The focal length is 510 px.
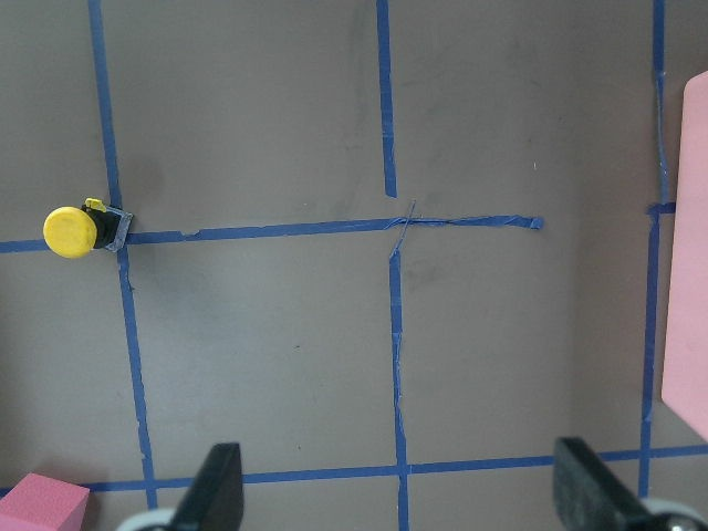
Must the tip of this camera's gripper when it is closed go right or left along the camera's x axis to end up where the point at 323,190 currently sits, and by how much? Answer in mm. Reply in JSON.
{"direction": "left", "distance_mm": 40}

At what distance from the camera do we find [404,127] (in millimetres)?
443

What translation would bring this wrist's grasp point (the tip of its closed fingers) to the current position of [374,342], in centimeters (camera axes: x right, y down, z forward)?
(0.5, 1.2, 31.4)

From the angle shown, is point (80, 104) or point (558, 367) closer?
point (80, 104)

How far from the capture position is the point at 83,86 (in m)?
0.43

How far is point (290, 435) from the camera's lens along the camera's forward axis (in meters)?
0.49

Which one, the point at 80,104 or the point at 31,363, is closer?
the point at 80,104

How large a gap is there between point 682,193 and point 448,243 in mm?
206

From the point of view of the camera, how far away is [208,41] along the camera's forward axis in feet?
1.41

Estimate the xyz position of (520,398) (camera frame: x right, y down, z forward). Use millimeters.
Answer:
(156, 125, 485)

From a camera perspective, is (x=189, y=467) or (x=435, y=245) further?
(x=189, y=467)

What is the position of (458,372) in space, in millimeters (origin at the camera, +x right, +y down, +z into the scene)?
(96, 98, 480)

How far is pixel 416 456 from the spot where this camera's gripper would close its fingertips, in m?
0.36

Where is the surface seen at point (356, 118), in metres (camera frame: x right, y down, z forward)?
(0.001, -0.127, 0.441)

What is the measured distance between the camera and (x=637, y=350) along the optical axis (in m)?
0.48

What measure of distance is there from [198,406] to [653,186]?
0.46 m

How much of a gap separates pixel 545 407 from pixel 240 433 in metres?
0.29

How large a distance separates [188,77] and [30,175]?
16.3 cm

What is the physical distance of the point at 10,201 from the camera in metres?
0.45

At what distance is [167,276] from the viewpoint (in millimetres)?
462

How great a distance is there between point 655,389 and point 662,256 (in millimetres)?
129

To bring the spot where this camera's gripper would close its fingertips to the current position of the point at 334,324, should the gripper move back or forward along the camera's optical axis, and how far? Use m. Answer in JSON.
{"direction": "forward", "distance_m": 0.311}

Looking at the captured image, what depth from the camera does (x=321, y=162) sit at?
0.45 m

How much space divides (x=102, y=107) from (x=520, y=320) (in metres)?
0.41

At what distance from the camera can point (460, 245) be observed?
0.46 metres
